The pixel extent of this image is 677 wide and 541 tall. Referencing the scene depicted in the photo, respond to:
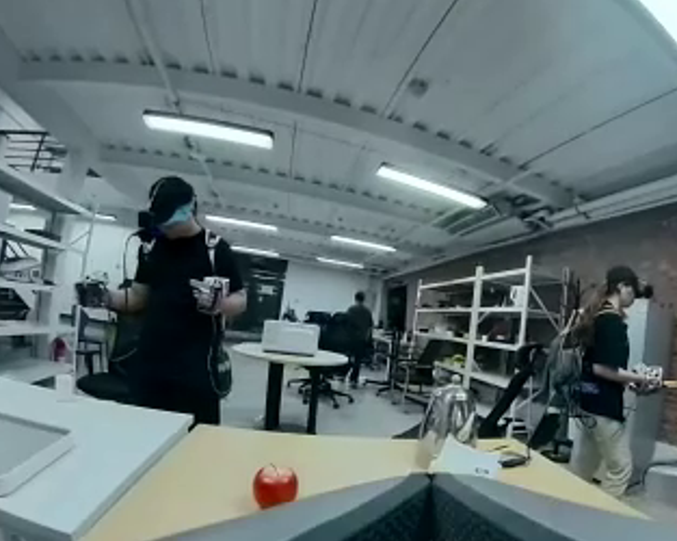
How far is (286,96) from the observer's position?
264.7 centimetres

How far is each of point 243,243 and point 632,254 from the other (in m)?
5.678

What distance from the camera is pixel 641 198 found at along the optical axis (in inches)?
81.49

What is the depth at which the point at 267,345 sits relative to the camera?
262.5 cm

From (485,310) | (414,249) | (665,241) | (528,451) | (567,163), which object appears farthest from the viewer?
(414,249)

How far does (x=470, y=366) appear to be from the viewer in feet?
12.158

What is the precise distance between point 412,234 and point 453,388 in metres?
4.910

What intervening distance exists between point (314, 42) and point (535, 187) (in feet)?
8.040

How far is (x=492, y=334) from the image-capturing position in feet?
11.891

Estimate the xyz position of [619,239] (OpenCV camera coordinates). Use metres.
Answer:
(2.743, -0.419, 2.498)

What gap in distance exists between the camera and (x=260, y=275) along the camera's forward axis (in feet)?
19.781

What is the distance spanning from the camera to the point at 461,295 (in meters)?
4.623

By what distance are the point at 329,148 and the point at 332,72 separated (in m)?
1.206

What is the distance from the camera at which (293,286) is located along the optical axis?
5985 millimetres

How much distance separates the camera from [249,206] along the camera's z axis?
5657 mm

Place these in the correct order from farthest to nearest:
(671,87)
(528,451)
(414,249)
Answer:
(414,249)
(671,87)
(528,451)

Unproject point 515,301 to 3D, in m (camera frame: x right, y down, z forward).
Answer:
(1.913, 0.308, 3.176)

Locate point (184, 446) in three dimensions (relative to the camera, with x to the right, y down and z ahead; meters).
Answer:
(-0.380, 0.395, 0.699)

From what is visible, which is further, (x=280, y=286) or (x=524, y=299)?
(x=280, y=286)

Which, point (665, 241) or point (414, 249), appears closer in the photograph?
point (665, 241)

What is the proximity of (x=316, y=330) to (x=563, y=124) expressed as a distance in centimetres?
264.2

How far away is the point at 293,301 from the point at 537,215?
4.244 m

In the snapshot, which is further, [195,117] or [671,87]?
[195,117]
